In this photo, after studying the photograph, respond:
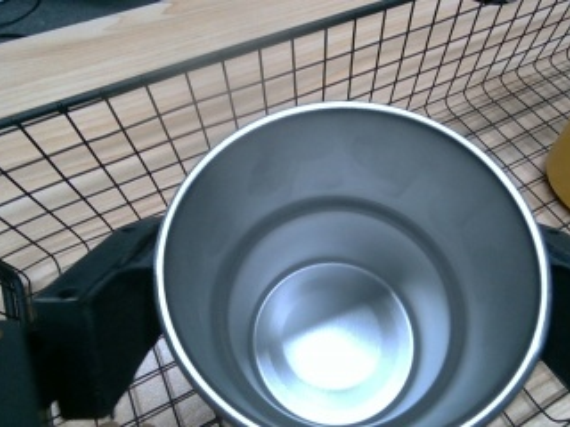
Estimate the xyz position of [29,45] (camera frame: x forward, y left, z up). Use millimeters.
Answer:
(251, 164, 108)

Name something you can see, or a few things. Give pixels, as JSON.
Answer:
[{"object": "steel cup", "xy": [351, 271]}]

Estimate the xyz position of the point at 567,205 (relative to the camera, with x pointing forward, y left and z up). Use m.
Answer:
(0.173, -0.130, 0.004)

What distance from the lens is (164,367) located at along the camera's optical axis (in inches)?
5.81

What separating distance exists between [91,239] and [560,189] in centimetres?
21.4

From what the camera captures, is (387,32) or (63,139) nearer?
(63,139)

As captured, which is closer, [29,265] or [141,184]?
[29,265]

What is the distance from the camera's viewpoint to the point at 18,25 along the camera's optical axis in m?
1.323

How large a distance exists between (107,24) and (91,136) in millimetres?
99

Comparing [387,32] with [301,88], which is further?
[387,32]

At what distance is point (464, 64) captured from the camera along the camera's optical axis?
0.230 meters

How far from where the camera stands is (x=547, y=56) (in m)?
0.230

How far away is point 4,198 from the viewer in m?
0.191

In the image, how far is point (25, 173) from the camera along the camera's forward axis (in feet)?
0.655

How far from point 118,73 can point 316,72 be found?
0.120 meters

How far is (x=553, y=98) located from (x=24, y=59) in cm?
31.8

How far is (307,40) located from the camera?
0.809ft

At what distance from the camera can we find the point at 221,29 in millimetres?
255
